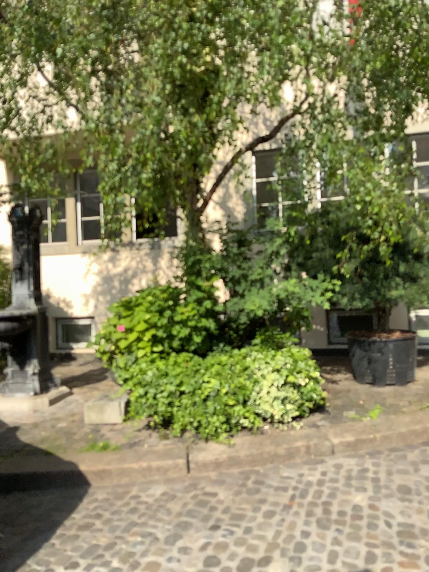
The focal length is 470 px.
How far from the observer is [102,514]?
2818mm

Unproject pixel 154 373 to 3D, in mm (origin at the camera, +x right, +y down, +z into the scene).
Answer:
(-506, 734, 3869)

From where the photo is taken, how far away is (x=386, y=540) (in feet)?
7.71

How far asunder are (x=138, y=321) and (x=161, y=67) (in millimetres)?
2123

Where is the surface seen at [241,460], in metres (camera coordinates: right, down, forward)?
(0.19, 1.30, 3.46)

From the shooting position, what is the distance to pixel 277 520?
103 inches

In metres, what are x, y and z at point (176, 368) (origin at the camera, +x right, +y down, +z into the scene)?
(-0.32, 0.70, 3.88)

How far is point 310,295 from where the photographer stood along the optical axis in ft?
14.5

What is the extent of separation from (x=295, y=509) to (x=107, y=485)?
1.30 m

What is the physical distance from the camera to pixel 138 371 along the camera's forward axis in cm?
394

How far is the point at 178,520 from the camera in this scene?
8.84 feet

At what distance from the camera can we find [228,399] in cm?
368

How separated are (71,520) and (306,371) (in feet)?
7.12

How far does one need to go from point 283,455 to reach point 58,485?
164 centimetres

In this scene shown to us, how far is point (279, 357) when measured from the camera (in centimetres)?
389

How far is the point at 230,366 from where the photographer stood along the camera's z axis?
387 cm
